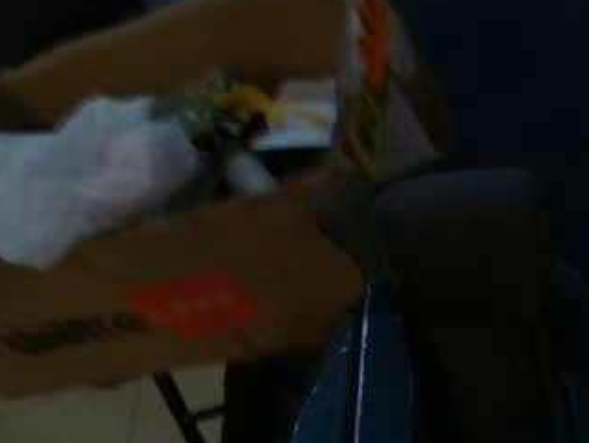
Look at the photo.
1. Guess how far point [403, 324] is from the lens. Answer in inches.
Roughly 3.4 in.
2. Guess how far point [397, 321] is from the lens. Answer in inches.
Roughly 3.4 in.
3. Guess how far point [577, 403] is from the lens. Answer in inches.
Roughly 2.8 in.
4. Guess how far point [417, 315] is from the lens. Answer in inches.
Roughly 3.4 in.
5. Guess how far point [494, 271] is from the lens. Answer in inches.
Roughly 3.4 in.
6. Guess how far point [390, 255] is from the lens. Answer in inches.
Roughly 3.6 in.
